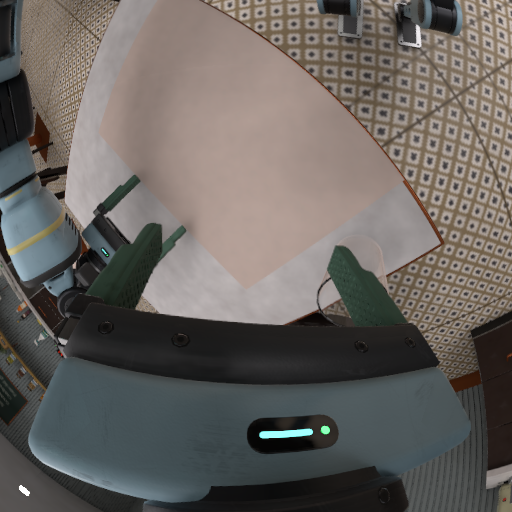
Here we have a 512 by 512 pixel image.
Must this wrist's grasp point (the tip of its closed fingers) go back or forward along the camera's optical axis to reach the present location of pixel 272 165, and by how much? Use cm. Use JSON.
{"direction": "forward", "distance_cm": 13.2}

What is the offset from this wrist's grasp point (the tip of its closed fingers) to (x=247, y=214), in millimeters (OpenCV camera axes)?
(-8, -53, 185)

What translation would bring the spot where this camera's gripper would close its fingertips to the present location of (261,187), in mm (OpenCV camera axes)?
(11, -83, 154)

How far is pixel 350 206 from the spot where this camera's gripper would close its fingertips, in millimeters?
175

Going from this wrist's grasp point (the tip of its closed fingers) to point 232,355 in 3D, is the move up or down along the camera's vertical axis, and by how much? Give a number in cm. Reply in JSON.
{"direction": "down", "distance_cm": 2.9}

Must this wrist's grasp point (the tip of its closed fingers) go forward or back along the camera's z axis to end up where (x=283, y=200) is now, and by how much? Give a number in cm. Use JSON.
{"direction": "forward", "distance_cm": 15.2}

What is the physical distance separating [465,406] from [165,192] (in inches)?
79.05

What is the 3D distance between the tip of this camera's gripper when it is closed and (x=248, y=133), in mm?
188

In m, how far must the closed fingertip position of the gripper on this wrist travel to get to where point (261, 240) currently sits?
0.200

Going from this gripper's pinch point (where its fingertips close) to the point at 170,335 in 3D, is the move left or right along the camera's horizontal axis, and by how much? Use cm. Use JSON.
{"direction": "left", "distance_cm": 1.8}

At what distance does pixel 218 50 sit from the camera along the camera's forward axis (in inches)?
8.76

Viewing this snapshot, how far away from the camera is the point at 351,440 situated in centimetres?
3.8

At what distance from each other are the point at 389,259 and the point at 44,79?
292.3cm

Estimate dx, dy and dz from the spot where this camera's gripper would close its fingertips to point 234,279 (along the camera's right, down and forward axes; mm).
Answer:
(-33, 45, 265)

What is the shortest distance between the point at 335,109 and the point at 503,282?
4.441 feet

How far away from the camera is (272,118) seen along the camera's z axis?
0.252m

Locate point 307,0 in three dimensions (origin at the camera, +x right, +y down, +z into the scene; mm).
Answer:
(202, -1004, 568)

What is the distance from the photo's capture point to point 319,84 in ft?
0.691

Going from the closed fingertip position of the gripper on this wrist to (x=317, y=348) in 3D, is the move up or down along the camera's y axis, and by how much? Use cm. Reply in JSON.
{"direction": "down", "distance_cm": 3.0}

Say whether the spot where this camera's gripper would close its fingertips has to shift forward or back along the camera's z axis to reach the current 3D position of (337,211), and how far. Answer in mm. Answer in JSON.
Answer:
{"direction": "forward", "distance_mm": 130}
